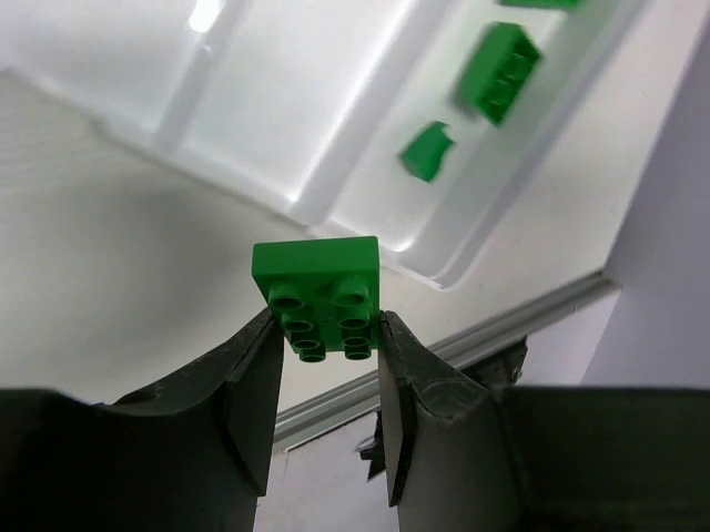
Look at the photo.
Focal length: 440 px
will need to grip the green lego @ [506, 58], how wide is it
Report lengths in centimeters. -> 3.4 cm
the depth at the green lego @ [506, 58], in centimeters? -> 24.4 cm
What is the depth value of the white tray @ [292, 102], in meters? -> 0.214 m
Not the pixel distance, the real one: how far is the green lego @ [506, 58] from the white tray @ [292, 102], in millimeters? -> 126 mm
